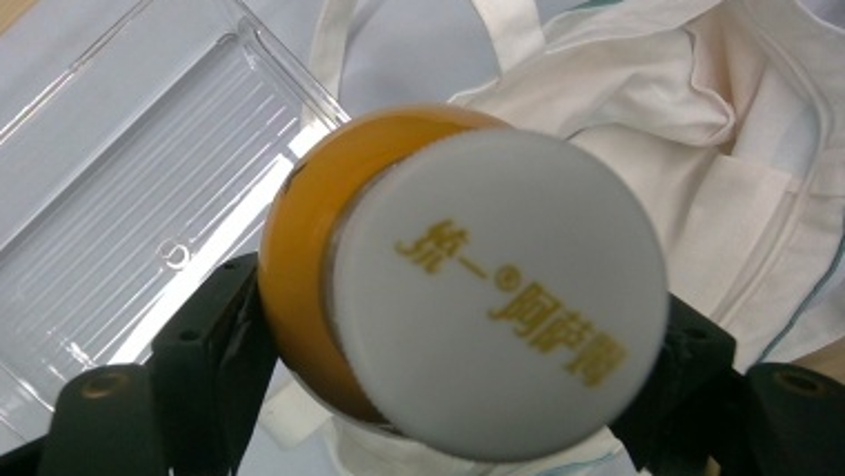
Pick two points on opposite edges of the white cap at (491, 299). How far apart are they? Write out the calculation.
True span ≈ 3.7 cm
Edge pixels: (354, 372), (645, 218)
Span in the image = √((645 − 354)² + (372 − 218)²) = 329 px
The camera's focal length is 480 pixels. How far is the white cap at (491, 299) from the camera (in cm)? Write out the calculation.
Depth = focal length × true span ÷ span in the image = 480 × 3.7 ÷ 329 = 5.4 cm
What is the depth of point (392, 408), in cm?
5.2
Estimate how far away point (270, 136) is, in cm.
30.8
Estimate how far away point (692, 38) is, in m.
0.282
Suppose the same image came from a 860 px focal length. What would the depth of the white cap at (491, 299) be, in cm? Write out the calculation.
Depth = focal length × true span ÷ span in the image = 860 × 3.7 ÷ 329 = 9.7 cm
